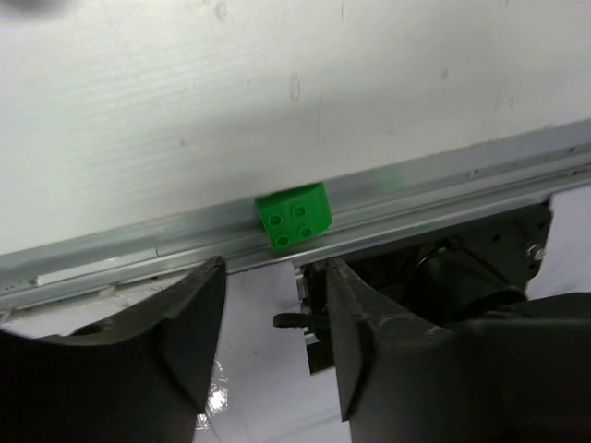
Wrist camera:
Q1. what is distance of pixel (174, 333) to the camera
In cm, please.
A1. 8.4 centimeters

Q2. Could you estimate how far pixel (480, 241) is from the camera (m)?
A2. 0.278 meters

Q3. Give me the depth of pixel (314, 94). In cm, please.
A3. 20.4 centimeters

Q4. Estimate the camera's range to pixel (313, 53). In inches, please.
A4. 7.6 inches

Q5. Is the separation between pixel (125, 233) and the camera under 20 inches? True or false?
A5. true

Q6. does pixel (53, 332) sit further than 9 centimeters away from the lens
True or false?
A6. true

